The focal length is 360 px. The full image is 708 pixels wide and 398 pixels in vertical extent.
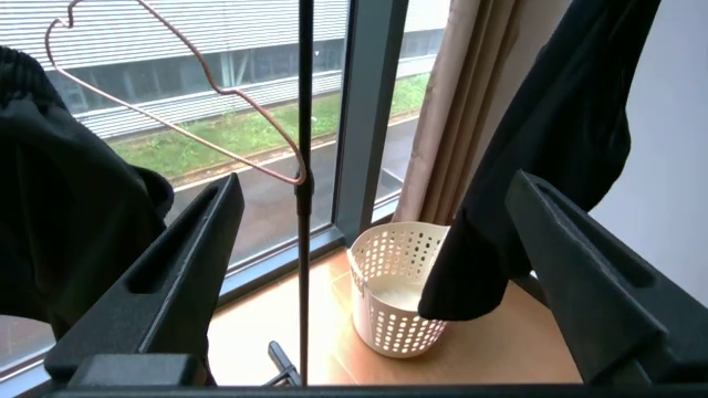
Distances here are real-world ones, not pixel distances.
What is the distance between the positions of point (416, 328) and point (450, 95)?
712mm

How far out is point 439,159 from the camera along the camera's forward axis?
124.7cm

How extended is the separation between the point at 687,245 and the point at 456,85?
2.573 ft

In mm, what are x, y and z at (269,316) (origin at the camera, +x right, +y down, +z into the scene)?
(-244, 348, 1069)

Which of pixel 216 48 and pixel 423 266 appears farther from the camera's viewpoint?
pixel 423 266

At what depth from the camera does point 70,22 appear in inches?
26.89

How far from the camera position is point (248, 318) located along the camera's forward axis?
1.061 meters

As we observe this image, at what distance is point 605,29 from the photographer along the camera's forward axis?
1.239 feet

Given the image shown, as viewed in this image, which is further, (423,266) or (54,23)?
(423,266)

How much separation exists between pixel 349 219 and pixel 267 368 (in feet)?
2.024

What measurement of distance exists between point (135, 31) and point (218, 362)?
81.0 centimetres

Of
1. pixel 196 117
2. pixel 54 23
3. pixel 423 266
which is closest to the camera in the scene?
pixel 54 23

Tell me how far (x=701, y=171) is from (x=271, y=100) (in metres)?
1.155

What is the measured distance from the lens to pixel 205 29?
2.730 feet

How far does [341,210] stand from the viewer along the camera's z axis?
140.1cm

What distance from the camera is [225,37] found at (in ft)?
2.832

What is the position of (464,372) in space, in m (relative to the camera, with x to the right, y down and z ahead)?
(0.286, 0.439, 0.911)

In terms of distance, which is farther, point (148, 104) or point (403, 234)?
point (403, 234)

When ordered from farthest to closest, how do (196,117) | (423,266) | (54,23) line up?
(423,266) > (196,117) > (54,23)

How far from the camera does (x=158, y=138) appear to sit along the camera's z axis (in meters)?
0.882

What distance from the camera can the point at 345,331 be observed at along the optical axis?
3.356 feet

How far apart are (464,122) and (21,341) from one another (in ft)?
4.498

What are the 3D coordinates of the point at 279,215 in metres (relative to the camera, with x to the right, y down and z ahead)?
(-0.256, 0.054, 1.281)
